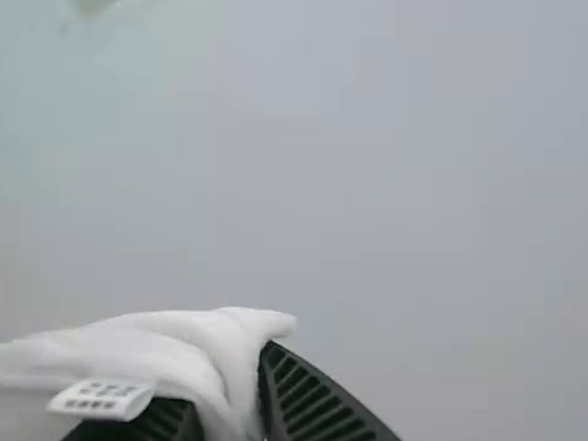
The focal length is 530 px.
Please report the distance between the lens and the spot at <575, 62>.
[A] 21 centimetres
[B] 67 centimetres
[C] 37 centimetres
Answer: [C] 37 centimetres
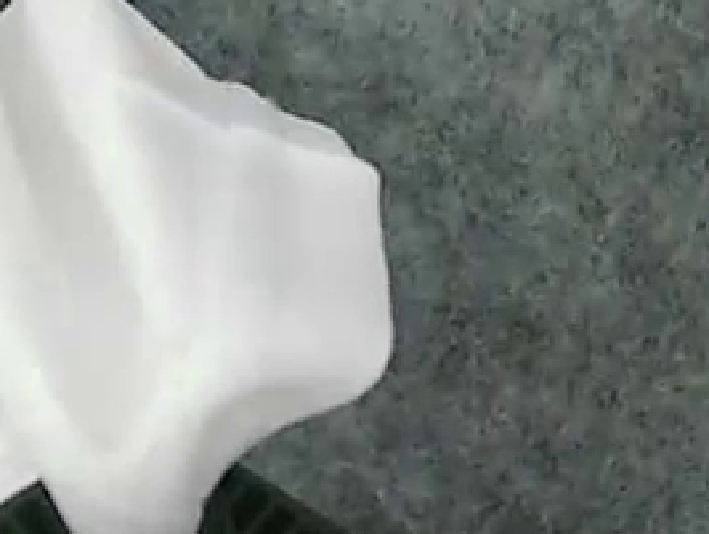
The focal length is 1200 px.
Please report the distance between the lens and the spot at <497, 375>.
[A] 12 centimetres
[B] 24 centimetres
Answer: [B] 24 centimetres
